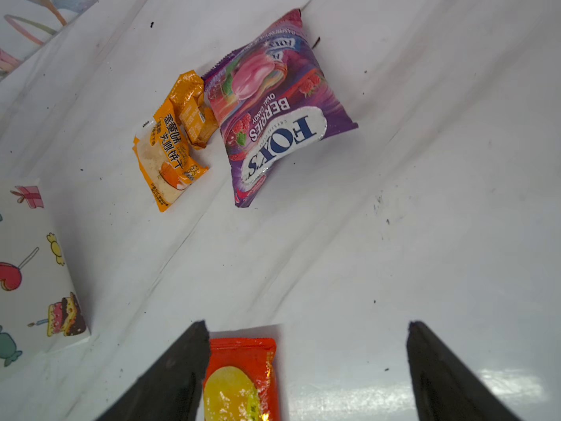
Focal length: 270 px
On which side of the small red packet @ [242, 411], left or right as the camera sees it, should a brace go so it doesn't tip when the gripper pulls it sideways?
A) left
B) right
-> B
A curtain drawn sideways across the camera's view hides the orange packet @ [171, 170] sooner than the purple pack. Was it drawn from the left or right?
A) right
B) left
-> B
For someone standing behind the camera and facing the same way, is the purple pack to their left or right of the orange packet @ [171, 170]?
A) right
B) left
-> A
